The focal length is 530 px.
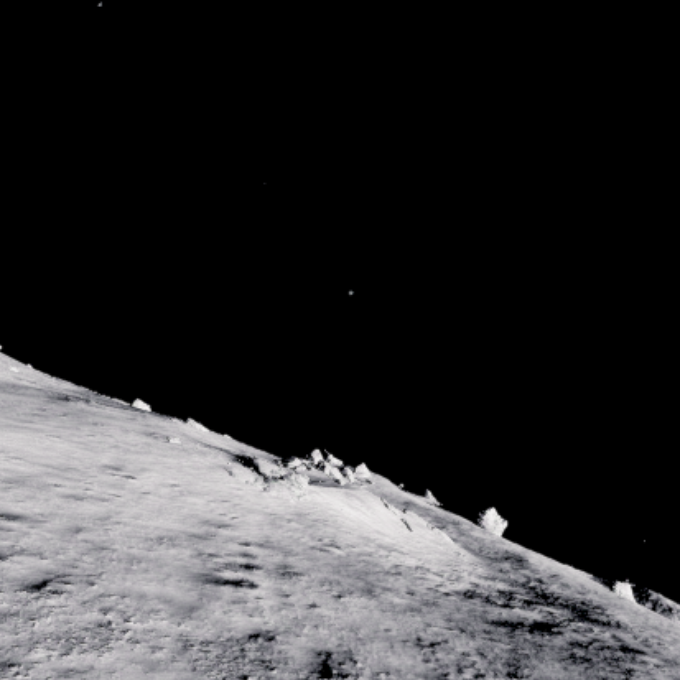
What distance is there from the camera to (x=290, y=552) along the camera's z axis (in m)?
13.2

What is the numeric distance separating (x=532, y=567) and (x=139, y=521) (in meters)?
29.8

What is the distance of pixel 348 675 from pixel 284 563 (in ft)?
16.3

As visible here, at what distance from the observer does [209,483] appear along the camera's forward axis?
637 inches

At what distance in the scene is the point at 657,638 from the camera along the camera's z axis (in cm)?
2003

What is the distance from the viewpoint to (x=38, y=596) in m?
6.07

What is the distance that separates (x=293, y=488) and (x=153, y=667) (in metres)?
13.5

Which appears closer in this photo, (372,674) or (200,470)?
(372,674)

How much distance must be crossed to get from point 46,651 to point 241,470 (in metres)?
13.5

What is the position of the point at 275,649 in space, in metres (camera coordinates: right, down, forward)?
(-0.95, 4.49, 7.16)

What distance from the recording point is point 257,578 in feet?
33.1

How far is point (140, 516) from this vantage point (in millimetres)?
11295

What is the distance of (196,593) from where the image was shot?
816cm

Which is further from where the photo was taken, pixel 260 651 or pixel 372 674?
pixel 372 674

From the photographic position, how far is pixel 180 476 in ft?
51.2

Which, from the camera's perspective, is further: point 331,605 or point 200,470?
point 200,470

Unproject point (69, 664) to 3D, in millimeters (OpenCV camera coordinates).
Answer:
(-2841, 3436, 4952)

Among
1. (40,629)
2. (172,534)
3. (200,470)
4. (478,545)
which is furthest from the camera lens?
(478,545)

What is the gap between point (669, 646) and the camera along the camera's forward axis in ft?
61.7

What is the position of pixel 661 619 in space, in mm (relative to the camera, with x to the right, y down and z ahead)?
(16482, 14888, 28828)

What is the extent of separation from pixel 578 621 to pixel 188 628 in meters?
16.4

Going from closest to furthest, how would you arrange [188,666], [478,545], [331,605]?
1. [188,666]
2. [331,605]
3. [478,545]

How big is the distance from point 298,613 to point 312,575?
2.82 metres
